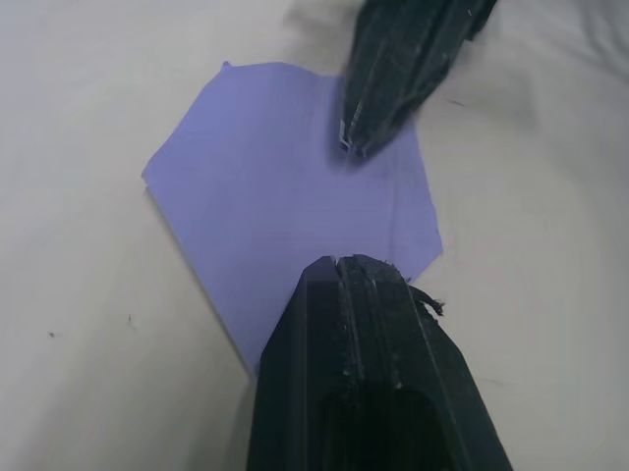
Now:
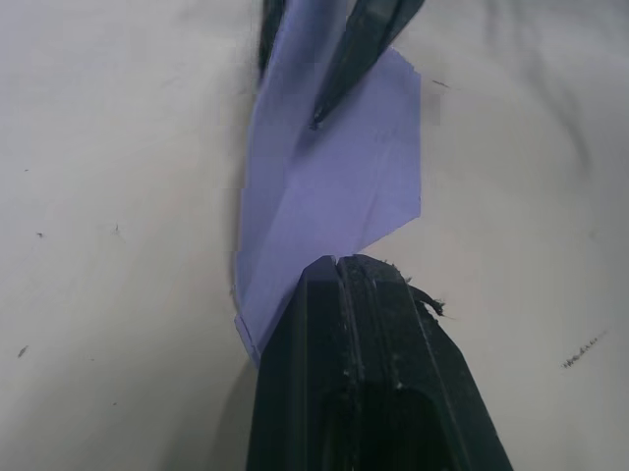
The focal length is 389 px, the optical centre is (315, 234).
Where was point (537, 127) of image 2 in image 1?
[576, 148]
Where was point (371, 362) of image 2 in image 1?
on the gripper
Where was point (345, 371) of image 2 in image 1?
on the gripper
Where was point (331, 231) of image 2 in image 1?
hidden
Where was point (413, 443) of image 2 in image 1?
on the gripper
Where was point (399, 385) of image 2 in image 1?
on the gripper
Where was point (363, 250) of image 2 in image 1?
hidden
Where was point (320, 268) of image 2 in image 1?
on the gripper
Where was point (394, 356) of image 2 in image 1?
on the gripper
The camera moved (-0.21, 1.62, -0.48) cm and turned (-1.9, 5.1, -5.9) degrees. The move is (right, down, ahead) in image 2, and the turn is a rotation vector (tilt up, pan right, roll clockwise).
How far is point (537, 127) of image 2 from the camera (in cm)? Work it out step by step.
Match in image 1: (576, 148)
Lens distortion: small
With the camera's turn undone = (576, 148) rotated by (1.9, -5.1, 5.9) degrees = (538, 164)
Disparity in y = 164 - 127 = 37 px
Pixels from centre = 164 - 234 = -70 px
Depth = (focal length × move down - pixels from centre × move ahead) / disparity = (389 × 1.62 - (-70) × (-0.48)) / 37 = (630.18 - 33.6) / 37 = 596.58 / 37 = 16.1 cm
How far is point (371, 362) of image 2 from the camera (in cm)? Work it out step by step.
Match in image 1: it moves with the camera, so can't triangulate
Estimated depth ≈ 5.9 cm
